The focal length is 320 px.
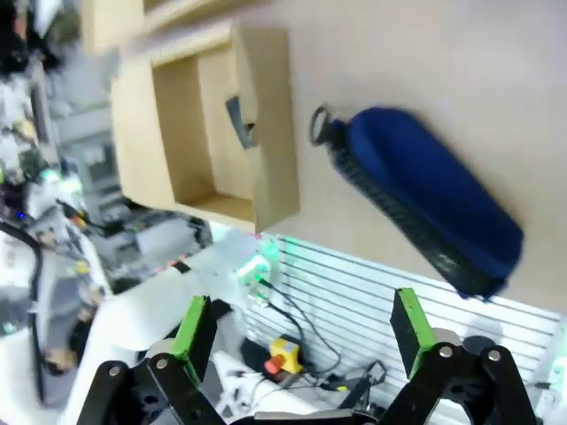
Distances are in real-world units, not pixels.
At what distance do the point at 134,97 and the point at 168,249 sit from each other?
1.911 metres

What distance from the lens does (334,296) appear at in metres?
0.661

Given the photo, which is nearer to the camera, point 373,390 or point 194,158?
point 194,158

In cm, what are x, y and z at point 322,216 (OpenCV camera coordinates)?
(5.0, -0.3, 42.4)

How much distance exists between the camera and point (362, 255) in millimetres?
402

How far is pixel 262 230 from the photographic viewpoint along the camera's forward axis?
39.5cm

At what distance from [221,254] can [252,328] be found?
33.2cm

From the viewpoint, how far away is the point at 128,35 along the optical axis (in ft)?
1.328

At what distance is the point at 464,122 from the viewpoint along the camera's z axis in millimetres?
265

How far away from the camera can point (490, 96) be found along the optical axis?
238 millimetres

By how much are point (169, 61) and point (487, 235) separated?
46.9 cm

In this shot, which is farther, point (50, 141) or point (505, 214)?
point (50, 141)

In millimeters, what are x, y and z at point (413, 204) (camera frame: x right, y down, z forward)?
(103, -11, 243)

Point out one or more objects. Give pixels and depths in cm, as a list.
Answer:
- navy case [426,194]: 25.3 cm

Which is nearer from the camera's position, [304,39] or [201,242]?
[304,39]

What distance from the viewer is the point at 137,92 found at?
45.6cm

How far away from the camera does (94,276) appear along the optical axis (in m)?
2.047

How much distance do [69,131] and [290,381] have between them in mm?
2448
